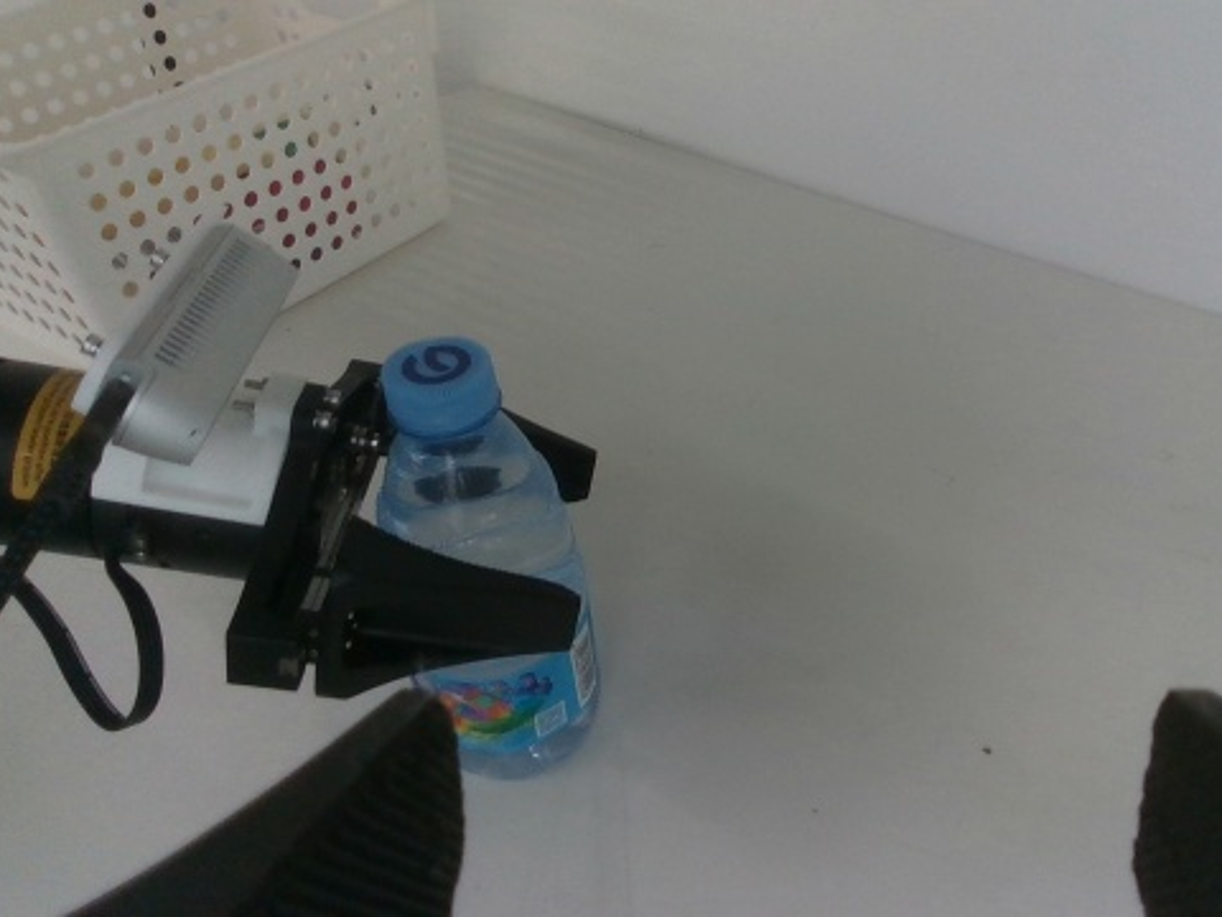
Q: Confirm or deny: the blue cap at 444,396 is wider than 2.3 inches. Answer yes or no.
A: No
Q: i need the depth for the blue cap at 444,396
Answer in a sentence.
A: In camera coordinates, the blue cap at 444,396 has a depth of 12.3 inches.
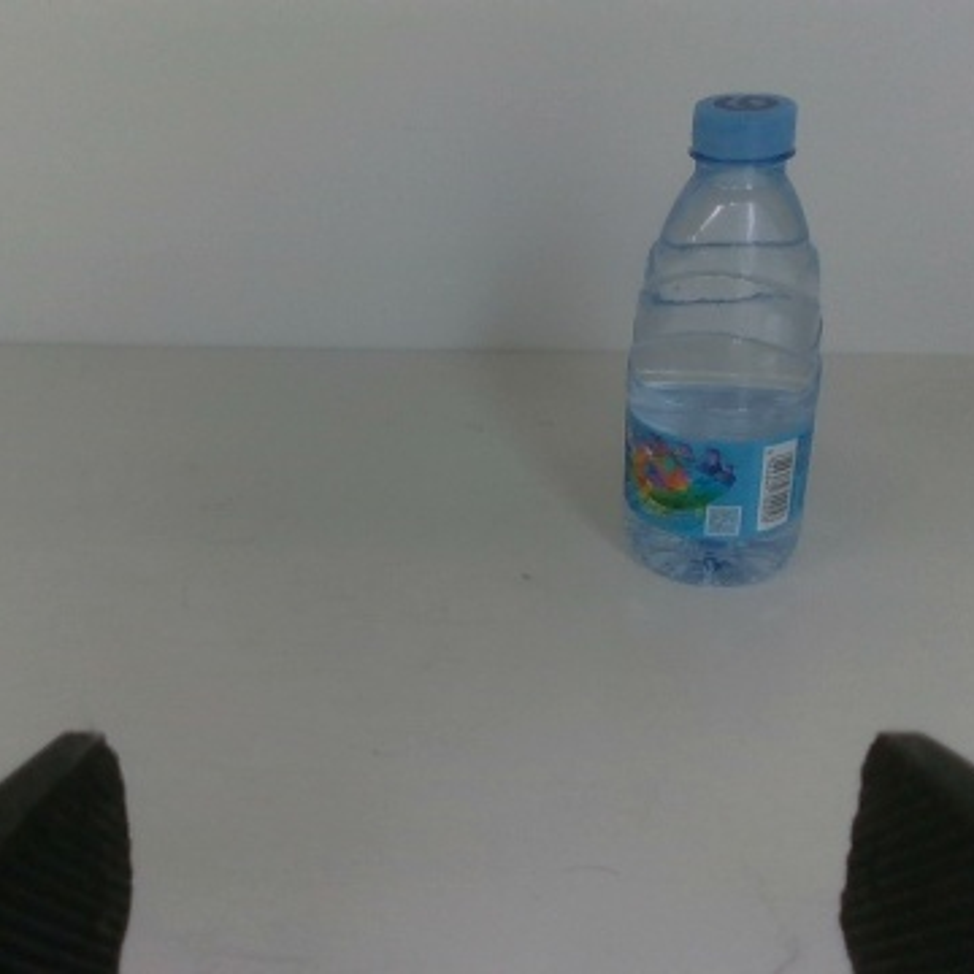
Q: i need the depth for the blue cap at 742,123
Answer in a sentence.
A: In camera coordinates, the blue cap at 742,123 has a depth of 14.7 inches.
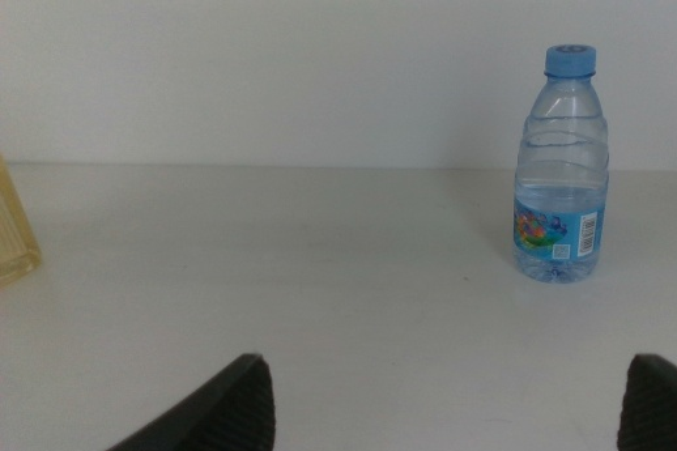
Q: i need the depth for the yellow-liquid bottle at 18,246
Answer in a sentence.
A: In camera coordinates, the yellow-liquid bottle at 18,246 has a depth of 18.8 inches.
